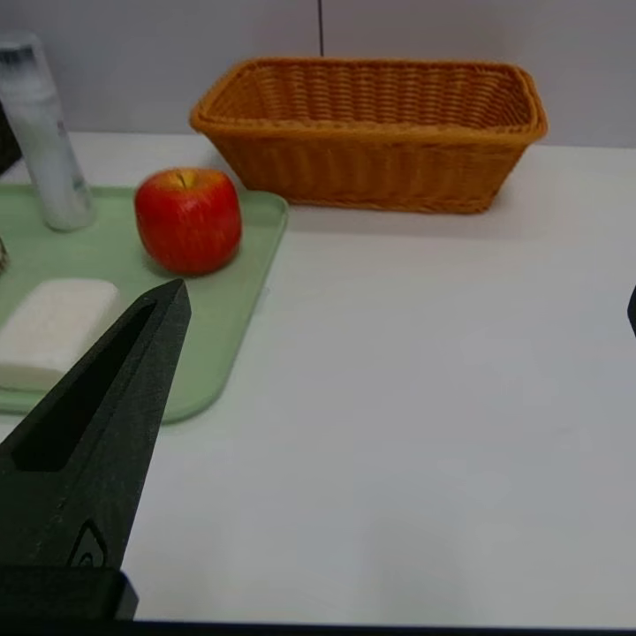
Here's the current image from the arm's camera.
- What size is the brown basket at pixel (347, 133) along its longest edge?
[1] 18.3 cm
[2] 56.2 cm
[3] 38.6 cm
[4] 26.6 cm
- 4
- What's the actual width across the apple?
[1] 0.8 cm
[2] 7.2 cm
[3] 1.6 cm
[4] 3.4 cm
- 2
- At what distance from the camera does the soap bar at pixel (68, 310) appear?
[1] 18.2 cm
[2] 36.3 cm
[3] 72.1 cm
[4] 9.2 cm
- 2
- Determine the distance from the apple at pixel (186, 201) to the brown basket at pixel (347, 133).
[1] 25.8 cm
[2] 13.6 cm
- 2
